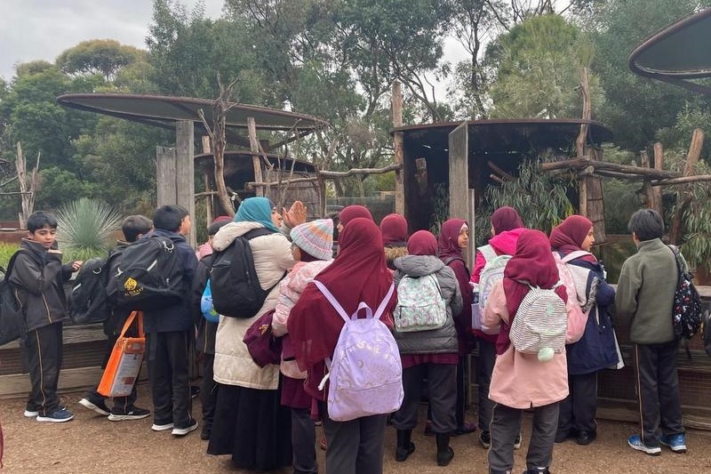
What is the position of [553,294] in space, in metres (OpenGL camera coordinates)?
(1.07, -0.31, -3.07)

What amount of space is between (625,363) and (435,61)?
68.7ft

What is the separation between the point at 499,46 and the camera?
2266 cm

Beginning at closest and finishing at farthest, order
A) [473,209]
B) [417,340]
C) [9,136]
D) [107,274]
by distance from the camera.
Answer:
[417,340]
[107,274]
[473,209]
[9,136]

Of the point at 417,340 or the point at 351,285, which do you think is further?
the point at 417,340

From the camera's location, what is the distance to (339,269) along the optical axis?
8.52 ft

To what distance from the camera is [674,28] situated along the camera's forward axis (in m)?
4.91

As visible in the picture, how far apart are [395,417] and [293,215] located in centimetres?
158

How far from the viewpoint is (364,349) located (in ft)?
8.30

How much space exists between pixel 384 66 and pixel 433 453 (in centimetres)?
2084

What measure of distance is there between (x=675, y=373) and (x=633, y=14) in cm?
1057

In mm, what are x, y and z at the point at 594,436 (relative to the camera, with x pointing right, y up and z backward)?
(1691, -1411, -4016)

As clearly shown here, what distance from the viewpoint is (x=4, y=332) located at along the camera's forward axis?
4289 millimetres

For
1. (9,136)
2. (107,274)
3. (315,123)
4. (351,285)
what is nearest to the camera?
(351,285)

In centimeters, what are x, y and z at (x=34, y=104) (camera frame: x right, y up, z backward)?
(-1302, 537, -2295)

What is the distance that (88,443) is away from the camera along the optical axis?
4152 millimetres

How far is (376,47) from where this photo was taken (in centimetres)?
2239

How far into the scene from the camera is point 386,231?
167 inches

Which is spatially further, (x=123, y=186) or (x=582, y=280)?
(x=123, y=186)

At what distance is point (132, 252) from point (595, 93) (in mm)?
10973

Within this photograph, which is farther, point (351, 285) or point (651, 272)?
point (651, 272)

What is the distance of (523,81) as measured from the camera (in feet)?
46.4

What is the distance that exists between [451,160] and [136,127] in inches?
511
